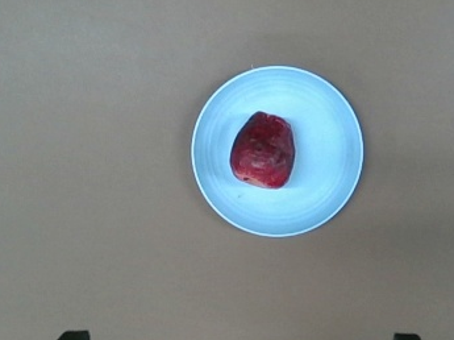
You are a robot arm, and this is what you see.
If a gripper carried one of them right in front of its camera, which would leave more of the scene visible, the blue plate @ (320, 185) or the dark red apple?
The dark red apple.
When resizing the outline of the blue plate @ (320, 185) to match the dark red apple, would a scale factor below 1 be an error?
No.
